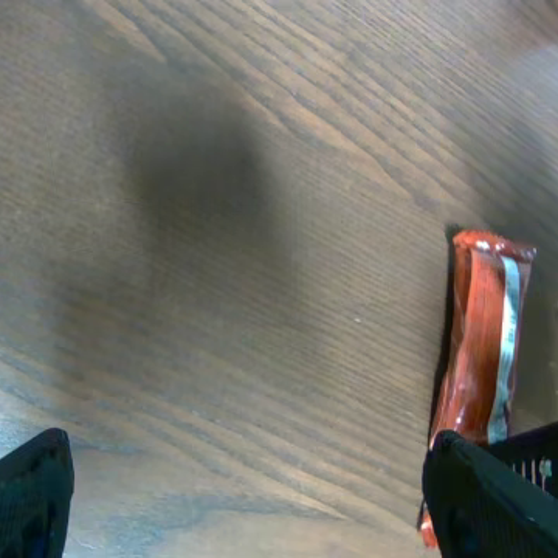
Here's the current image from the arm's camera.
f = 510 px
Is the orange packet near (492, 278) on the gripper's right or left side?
right
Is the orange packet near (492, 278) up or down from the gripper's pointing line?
down
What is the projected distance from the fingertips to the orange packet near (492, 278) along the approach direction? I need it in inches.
7.5
